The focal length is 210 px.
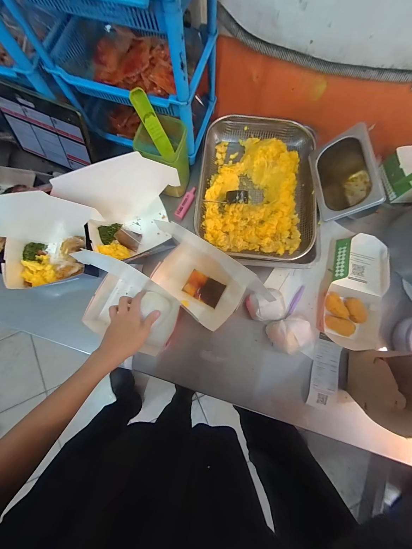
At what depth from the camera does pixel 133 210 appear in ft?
1.765

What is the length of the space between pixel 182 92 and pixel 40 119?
13.88 inches

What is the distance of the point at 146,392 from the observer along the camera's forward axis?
1.199m

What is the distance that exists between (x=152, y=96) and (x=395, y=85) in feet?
1.685

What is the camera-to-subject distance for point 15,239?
19.38 inches

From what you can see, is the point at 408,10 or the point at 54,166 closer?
the point at 408,10

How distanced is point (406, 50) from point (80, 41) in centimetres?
66.2

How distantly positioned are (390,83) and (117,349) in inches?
30.13

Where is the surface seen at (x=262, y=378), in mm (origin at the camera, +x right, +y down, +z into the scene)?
(124, 229, 458)

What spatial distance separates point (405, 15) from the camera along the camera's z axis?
0.367 meters

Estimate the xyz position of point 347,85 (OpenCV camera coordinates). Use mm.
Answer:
(324, -431, 477)

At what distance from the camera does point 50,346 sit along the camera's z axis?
49.52 inches

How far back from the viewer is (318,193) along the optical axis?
478 mm

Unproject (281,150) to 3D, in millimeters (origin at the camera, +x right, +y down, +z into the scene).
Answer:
(190, -311, 524)

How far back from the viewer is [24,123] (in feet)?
1.673

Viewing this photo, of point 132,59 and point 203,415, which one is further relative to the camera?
point 203,415

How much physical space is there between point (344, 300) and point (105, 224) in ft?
1.978

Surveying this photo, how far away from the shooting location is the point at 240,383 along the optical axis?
18.02 inches

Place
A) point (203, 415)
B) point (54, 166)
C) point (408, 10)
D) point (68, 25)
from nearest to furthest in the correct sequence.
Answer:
point (408, 10)
point (68, 25)
point (54, 166)
point (203, 415)

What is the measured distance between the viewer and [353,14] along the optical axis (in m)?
0.385

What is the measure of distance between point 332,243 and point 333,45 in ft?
1.329

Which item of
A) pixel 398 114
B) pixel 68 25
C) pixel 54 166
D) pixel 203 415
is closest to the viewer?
pixel 68 25

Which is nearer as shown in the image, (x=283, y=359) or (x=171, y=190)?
(x=283, y=359)
